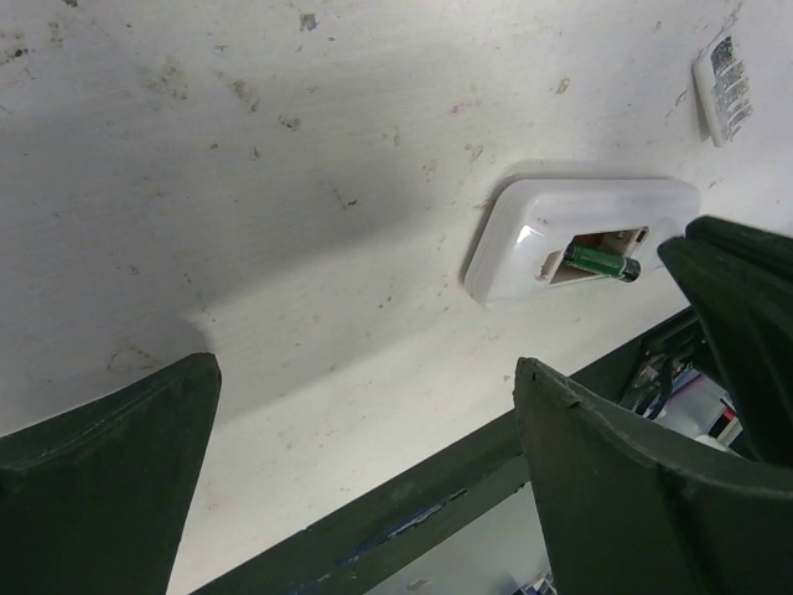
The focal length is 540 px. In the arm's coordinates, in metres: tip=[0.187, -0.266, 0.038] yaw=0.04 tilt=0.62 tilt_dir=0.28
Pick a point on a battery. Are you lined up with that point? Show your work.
Battery: pixel (596, 260)
Spot straight below the gripper: (312, 303)
Gap right in the picture: about 0.111 m
Gap up in the picture: about -0.016 m, after correcting for the viewing angle (in raw pixels, the point is above the landing spot)
Picture right, in the arm's axes = (cos(yaw), sin(yaw)) = (cos(0.04), sin(0.04)) = (0.999, 0.040)
Picture up, in the arm's axes = (-sin(yaw), cos(yaw)) = (-0.040, 0.999)
Move = gap right * picture right + gap up * picture up = 0.111 * (0.999, 0.040) + (-0.016) * (-0.040, 0.999) = (0.112, -0.012) m
Goal = tip + move = (0.187, -0.266) + (0.112, -0.012) = (0.299, -0.278) m
Distance to move = sqrt(0.112^2 + (-0.012)^2) = 0.113 m
Lined up (within 0.02 m)? 0.113 >= 0.02, so no
